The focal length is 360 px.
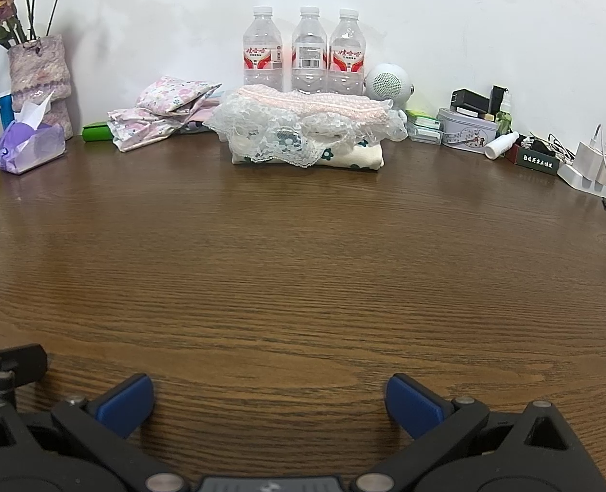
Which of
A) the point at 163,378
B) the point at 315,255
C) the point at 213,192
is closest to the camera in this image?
the point at 163,378

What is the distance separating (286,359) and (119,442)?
11.4 cm

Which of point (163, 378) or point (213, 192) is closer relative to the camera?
point (163, 378)

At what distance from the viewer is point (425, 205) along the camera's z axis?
348mm

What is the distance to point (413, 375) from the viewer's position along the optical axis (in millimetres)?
163

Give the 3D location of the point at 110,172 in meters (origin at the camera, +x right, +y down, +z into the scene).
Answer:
(-0.245, -0.102, 0.408)

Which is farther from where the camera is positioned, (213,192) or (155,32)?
(155,32)

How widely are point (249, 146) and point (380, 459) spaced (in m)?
0.343

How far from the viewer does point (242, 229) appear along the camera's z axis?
0.280 metres

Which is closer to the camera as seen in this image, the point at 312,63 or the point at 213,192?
the point at 213,192

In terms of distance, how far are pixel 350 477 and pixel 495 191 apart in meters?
0.415

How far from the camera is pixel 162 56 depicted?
607 millimetres

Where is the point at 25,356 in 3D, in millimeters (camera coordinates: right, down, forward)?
(-131, 48, 125)

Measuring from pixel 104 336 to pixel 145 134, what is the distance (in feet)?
1.465

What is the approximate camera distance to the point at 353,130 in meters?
0.380

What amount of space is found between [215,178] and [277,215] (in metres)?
0.114

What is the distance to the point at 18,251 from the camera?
9.61 inches

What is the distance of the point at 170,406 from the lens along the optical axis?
13.9cm

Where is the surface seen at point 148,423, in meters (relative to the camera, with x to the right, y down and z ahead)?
(-0.067, 0.076, 0.130)

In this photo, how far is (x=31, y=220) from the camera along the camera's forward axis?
297mm

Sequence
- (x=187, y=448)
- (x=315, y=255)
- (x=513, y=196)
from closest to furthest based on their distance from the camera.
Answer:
(x=187, y=448) → (x=315, y=255) → (x=513, y=196)

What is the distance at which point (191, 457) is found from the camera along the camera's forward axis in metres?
0.119

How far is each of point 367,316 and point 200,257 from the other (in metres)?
0.122
